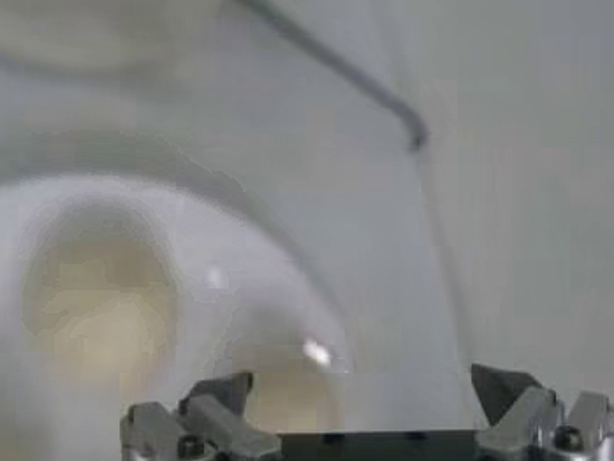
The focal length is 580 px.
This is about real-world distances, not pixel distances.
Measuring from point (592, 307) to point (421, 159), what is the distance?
0.234 metres

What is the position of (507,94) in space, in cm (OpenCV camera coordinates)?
(18.1, -12.3, 51.6)

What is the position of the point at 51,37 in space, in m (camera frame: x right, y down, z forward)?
(-0.164, -0.124, 0.390)

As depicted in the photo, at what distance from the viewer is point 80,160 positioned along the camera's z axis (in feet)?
1.239

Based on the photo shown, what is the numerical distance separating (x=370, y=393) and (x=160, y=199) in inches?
8.40

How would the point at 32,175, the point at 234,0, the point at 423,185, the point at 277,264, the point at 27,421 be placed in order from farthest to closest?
1. the point at 423,185
2. the point at 234,0
3. the point at 277,264
4. the point at 32,175
5. the point at 27,421

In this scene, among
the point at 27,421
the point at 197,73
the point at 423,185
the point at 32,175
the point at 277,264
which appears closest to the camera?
the point at 27,421

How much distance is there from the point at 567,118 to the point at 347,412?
29.3 centimetres

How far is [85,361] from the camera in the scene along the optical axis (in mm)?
327

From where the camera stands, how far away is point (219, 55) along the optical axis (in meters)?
0.485

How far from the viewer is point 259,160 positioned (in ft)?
1.532

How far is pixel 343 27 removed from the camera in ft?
1.978

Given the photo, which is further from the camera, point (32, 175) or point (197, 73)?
point (197, 73)

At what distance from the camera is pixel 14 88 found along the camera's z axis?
37.1 cm

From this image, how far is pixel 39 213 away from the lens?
32.5 centimetres

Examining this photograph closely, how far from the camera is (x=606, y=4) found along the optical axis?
43.9cm

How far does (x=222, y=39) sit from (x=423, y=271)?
0.878ft

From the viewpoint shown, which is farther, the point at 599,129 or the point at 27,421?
the point at 599,129

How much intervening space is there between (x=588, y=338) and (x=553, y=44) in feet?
0.799

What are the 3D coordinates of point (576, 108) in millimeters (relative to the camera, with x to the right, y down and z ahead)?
(218, -99, 457)

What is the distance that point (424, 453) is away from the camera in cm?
15.5

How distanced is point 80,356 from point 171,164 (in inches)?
5.94
